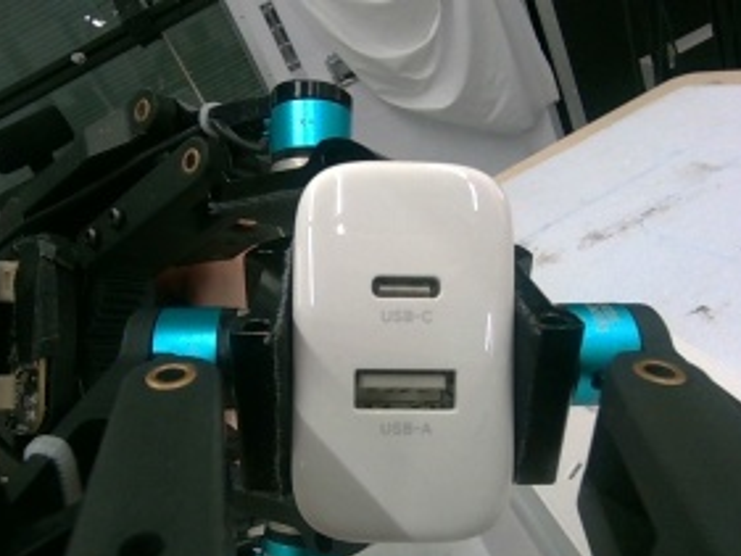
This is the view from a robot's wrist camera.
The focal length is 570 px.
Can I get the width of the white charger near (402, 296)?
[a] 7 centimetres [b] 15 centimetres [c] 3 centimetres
[c]
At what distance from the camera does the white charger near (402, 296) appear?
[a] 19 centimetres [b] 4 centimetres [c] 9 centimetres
[c]
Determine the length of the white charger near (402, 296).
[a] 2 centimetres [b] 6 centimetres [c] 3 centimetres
[b]
